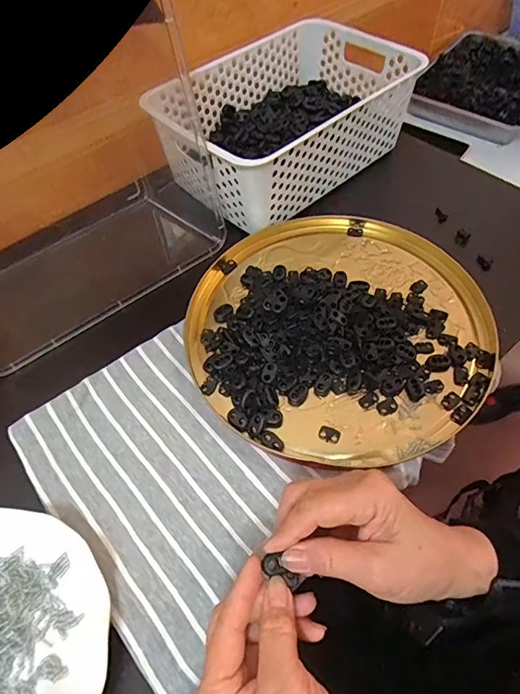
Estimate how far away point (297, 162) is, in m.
0.518
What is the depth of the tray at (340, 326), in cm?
44.4
